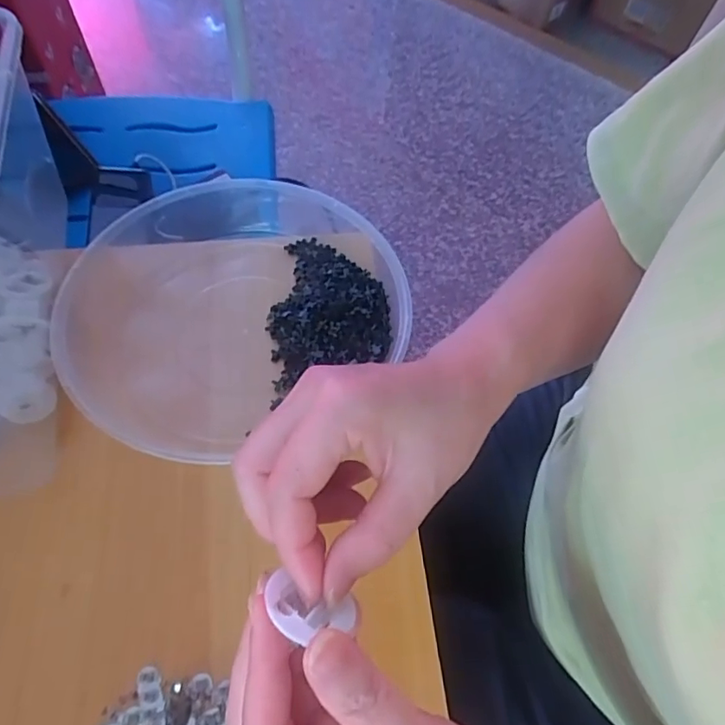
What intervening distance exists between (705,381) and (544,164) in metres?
1.587

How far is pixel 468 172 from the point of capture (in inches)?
58.13

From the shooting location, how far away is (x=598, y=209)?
1.191 ft

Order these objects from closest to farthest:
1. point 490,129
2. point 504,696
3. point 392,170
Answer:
1. point 504,696
2. point 392,170
3. point 490,129

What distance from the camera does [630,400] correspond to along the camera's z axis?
22.5cm

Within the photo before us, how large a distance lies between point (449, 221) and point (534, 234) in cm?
21.5

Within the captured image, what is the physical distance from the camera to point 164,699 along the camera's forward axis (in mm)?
281

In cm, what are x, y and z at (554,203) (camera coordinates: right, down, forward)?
(52.0, -42.9, 143.5)

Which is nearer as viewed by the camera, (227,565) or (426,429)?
(426,429)

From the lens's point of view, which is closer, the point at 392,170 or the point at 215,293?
the point at 215,293

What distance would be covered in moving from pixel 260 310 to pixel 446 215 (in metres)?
1.004

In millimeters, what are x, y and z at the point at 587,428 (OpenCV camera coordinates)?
(105, 31, 247)

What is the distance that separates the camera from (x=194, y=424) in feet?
1.168

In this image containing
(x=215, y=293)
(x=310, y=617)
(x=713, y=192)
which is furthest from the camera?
(x=215, y=293)

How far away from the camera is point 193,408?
36.1 centimetres

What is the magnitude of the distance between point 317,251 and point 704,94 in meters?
0.272

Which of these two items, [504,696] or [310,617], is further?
[504,696]

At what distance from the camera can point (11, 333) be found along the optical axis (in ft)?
1.188

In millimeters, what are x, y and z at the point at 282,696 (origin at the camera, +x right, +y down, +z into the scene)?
(-26, 108, 172)

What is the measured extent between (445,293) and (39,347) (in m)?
0.878

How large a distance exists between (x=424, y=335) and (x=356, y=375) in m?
0.862

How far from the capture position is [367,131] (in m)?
1.637

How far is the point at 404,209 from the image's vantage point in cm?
129.1
